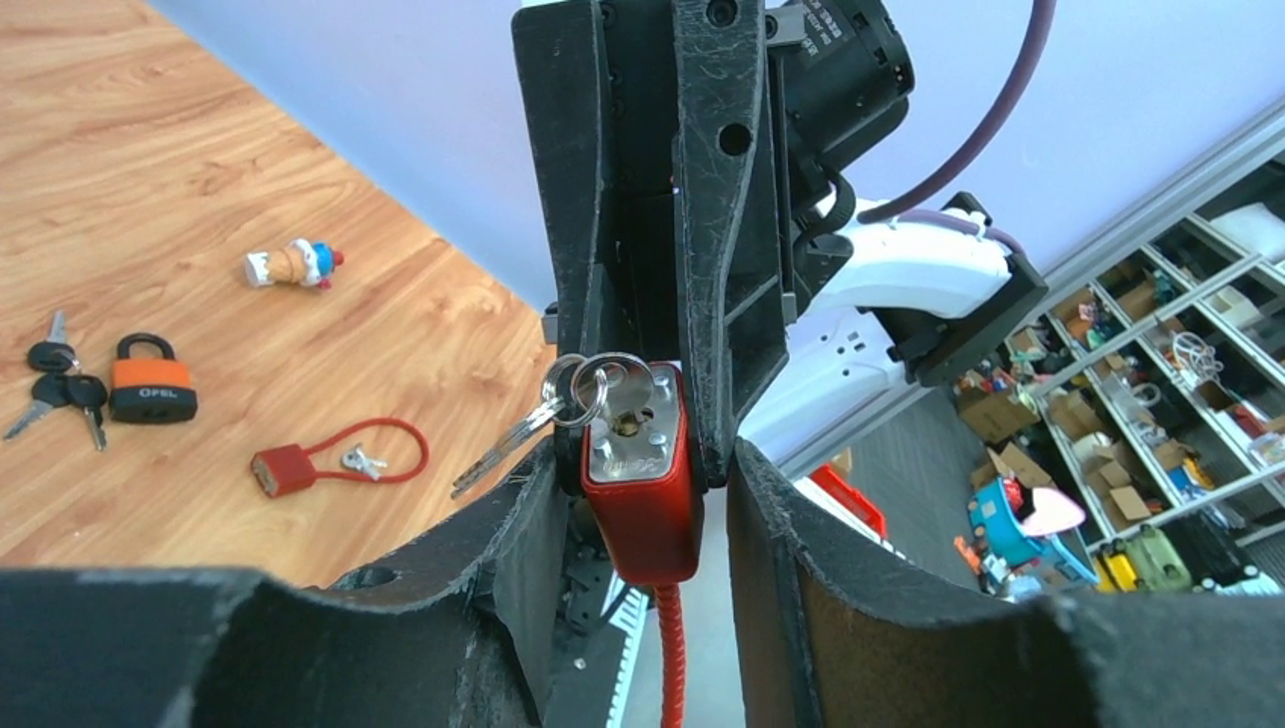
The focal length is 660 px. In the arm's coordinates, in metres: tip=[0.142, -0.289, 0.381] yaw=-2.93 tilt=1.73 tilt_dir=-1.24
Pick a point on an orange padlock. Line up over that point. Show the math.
Orange padlock: pixel (149, 387)
Where the gripper would land: (648, 446)
Error right in the picture ≈ -0.162 m
Error up in the picture ≈ 0.219 m
Picture right, in the arm's axes = (cos(yaw), sin(yaw)) = (cos(-2.93), sin(-2.93)) = (-0.978, -0.210)
Picture up, in the arm's axes = (-sin(yaw), cos(yaw)) = (0.210, -0.978)
Move = error right × picture right + error up × picture up = -0.162 × (-0.978, -0.210) + 0.219 × (0.210, -0.978) = (0.204, -0.180) m
Goal = tip + move = (0.142, -0.289) + (0.204, -0.180) = (0.346, -0.469) m
Length of the move = √(0.204² + (-0.180)²) = 0.272 m
Lined up already (within 0.02 m)? 0.272 ≥ 0.02, so no
